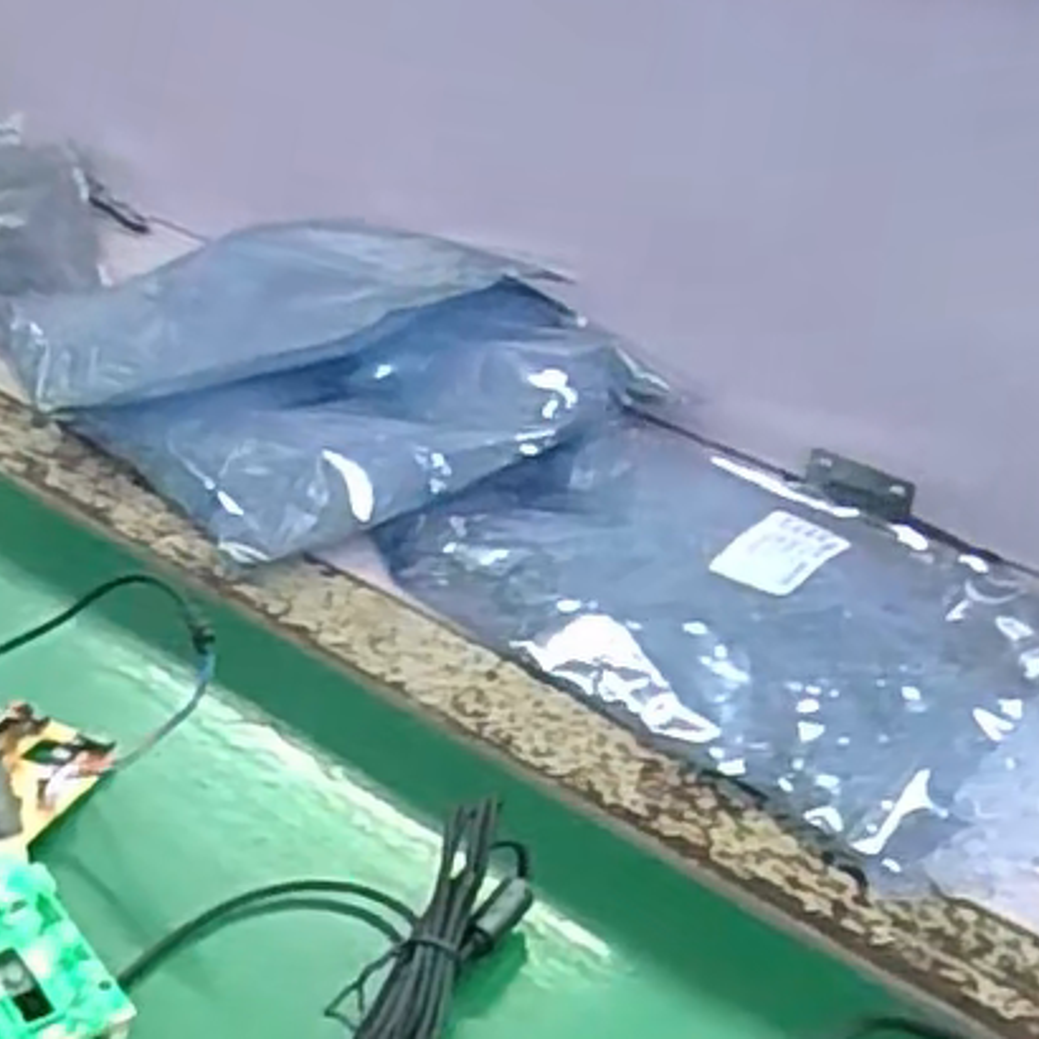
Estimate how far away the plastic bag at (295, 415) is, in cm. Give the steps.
Edges: (3, 334), (664, 394)
Real size ≈ 34.1 cm
Size in pixels = sqrt((664 - 3)^2 + (394 - 334)^2) = 664 px
Focal length ≈ 1420 px
Distance from the camera = focal length * real size / size in pixels = 1420 * 34.1 / 664 = 72.9 cm
